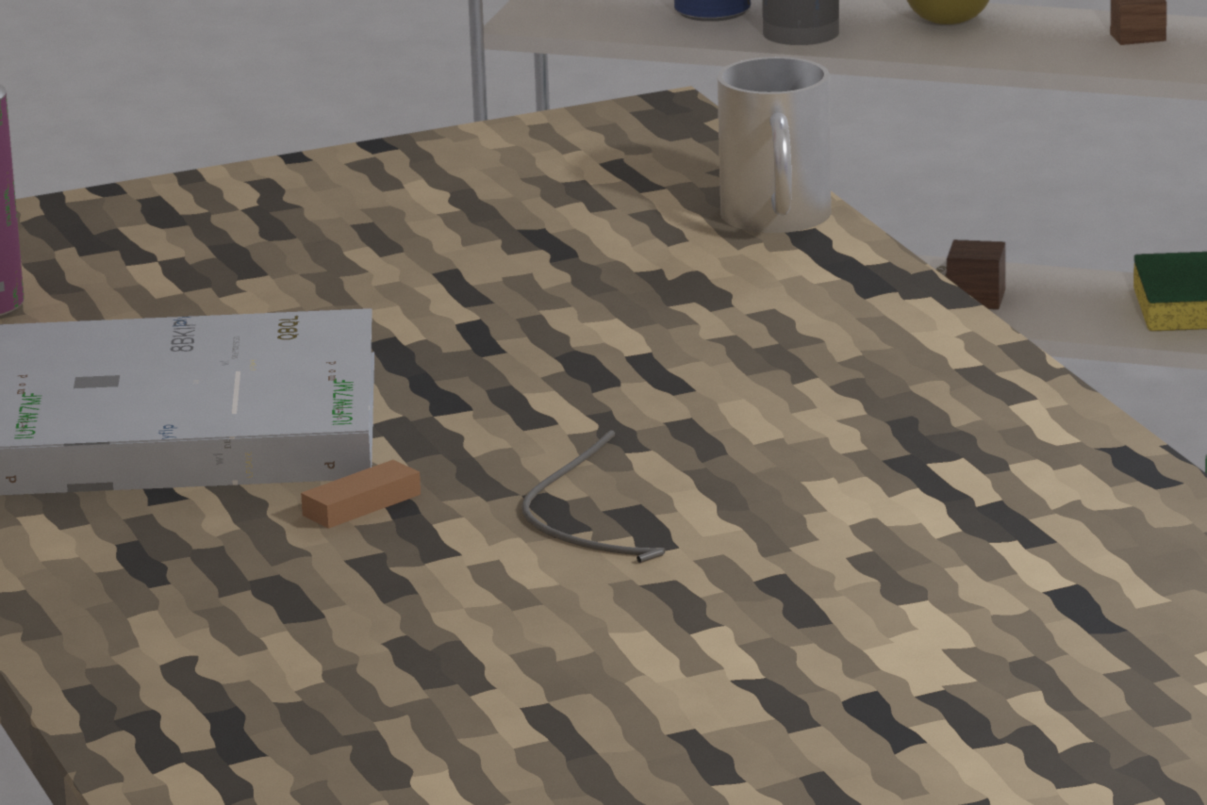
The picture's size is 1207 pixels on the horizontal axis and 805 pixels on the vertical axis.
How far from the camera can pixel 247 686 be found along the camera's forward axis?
2239 millimetres

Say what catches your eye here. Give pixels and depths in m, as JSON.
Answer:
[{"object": "block", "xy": [360, 493], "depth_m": 2.409}]

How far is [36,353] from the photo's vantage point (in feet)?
8.390

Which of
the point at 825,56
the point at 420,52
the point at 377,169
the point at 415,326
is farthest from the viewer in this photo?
the point at 420,52

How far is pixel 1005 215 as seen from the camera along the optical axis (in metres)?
4.946

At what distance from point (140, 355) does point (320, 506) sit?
7.82 inches

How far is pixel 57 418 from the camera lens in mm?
2475

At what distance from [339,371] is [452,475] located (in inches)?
4.09

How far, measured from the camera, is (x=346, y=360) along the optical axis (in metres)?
2.535

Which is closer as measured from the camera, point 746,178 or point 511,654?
point 511,654

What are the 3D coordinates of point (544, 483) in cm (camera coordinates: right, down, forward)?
(-3.0, 4.2, 243.6)

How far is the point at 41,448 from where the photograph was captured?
2443mm

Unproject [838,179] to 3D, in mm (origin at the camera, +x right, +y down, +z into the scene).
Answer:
(253, -239, 5060)

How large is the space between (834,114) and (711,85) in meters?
0.174

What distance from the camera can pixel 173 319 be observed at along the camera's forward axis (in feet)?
8.521

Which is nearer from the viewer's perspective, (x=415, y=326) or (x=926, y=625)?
(x=926, y=625)

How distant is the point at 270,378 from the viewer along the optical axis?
2515 mm

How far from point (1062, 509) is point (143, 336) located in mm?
525
